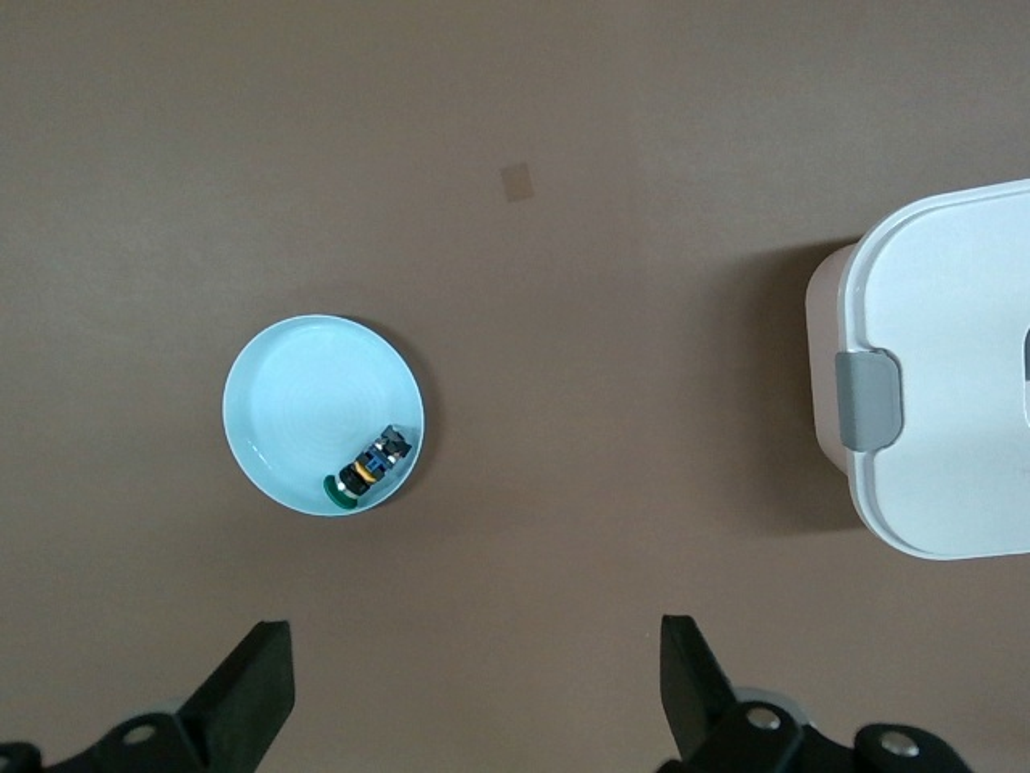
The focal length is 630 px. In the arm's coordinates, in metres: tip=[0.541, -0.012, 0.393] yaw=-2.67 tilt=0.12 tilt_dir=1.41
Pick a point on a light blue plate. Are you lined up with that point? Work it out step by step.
Light blue plate: pixel (316, 385)
Where the gripper would land: (540, 379)
Gap right in the image ≈ -0.206 m
Gap up in the image ≈ -0.003 m
Image right, in the arm's axes = (cos(yaw), sin(yaw)) = (cos(-2.67), sin(-2.67)) = (-0.891, -0.454)
Image up, in the arm's axes = (-sin(yaw), cos(yaw)) = (0.454, -0.891)
Move = gap right × image right + gap up × image up = -0.206 × (-0.891, -0.454) + (-0.003) × (0.454, -0.891) = (0.182, 0.096) m
Target = tip + move = (0.541, -0.012) + (0.182, 0.096) = (0.723, 0.084) m
Length of the move = √(0.182² + 0.096²) = 0.206 m
Lined up (within 0.02 m)? 0.206 ≥ 0.02, so no
